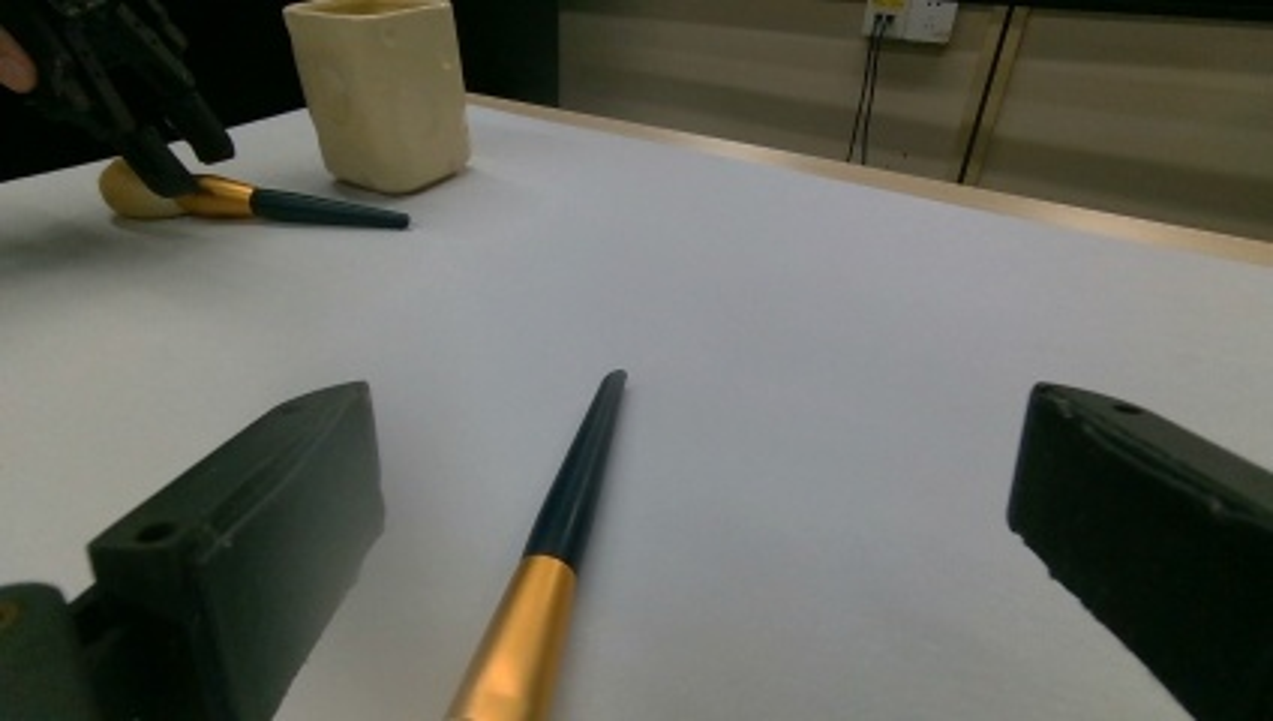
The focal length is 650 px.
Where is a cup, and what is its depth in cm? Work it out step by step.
Pixel: (373, 46)
Opposite edges: (309, 103), (460, 81)
Size in pixels = sqrt((460 - 309)**2 + (103 - 81)**2) = 153 px
Actual size ~ 9.6 cm
Depth = focal length * actual size / size in pixels = 650 * 9.6 / 153 = 40.8 cm
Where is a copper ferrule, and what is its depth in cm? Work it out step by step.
Pixel: (511, 680)
Opposite edges: (488, 632), (556, 664)
Size in pixels = sqrt((556 - 488)**2 + (664 - 632)**2) = 75 px
Actual size ~ 1.9 cm
Depth = focal length * actual size / size in pixels = 650 * 1.9 / 75 = 16.5 cm
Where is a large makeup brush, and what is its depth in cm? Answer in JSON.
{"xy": [226, 199], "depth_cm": 39.2}
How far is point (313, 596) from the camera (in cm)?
7.1
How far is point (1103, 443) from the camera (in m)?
0.075
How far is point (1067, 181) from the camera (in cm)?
132.0
